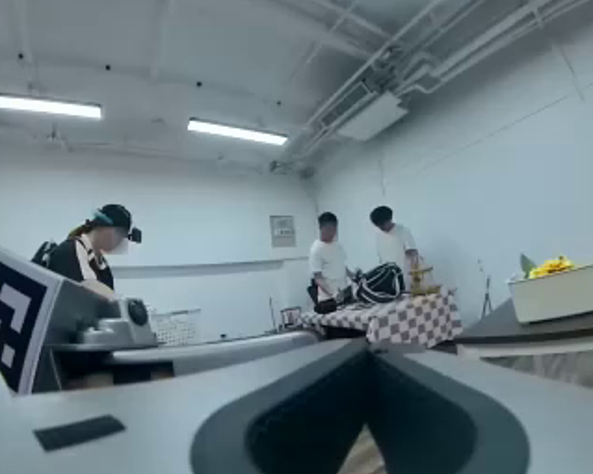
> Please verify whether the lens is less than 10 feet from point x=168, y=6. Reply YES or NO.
YES.
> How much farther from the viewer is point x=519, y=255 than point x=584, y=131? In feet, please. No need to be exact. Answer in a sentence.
The camera's distance to point x=519, y=255 is greater than its distance to point x=584, y=131 by 2 feet.
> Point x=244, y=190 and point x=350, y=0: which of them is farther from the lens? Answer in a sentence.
Of the pair point x=244, y=190 and point x=350, y=0, the one farther out is point x=244, y=190.
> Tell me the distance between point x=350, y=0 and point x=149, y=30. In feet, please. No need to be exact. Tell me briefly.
Point x=350, y=0 and point x=149, y=30 are 6 feet apart.
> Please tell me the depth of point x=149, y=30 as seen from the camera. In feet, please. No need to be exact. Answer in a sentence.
The distance between the camera and point x=149, y=30 comes out to 7 feet.
